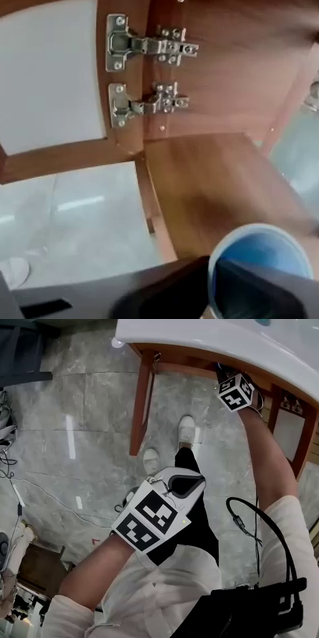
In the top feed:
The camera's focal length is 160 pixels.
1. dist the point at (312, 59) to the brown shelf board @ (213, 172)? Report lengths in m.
0.329
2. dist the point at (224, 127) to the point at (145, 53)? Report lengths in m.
0.198
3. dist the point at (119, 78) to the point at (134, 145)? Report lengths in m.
0.103
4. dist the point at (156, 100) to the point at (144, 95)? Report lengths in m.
0.023
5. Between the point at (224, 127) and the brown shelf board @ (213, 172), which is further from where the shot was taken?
point at (224, 127)
